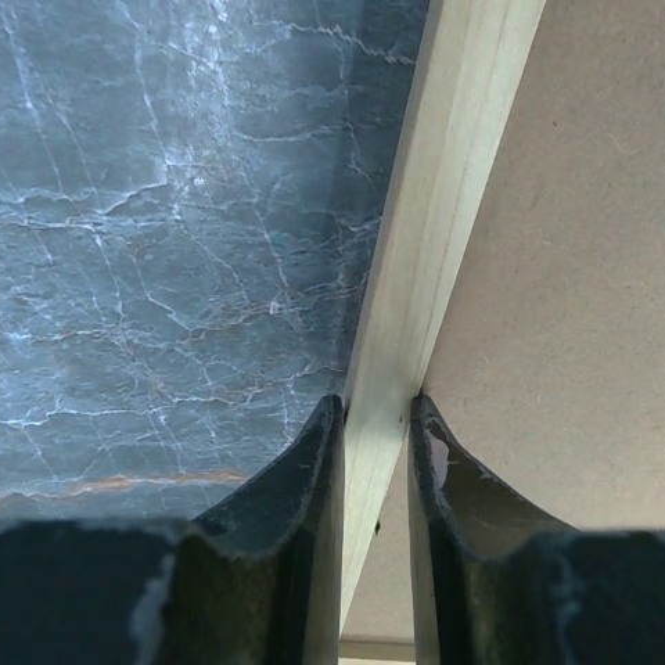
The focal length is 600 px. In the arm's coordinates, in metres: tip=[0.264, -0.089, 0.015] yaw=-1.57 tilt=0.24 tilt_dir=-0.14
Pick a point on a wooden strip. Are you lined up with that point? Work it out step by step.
Wooden strip: pixel (480, 31)
Going straight down, the gripper lands at: (377, 408)
Offset right in the picture ≈ 0.017 m
Offset up in the picture ≈ 0.086 m
Picture right, in the arm's axes = (cos(yaw), sin(yaw)) = (cos(-1.57), sin(-1.57)) = (0.001, -1.000)
Picture up, in the arm's axes = (-sin(yaw), cos(yaw)) = (1.000, 0.001)
Move = offset right × picture right + offset up × picture up = 0.017 × (0.001, -1.000) + 0.086 × (1.000, 0.001) = (0.086, -0.017) m
New position = tip + move = (0.264, -0.089) + (0.086, -0.017) = (0.350, -0.106) m
Length of the move = √(0.086² + (-0.017)²) = 0.088 m
Lined up (within 0.02 m)? 0.088 ≥ 0.02, so no
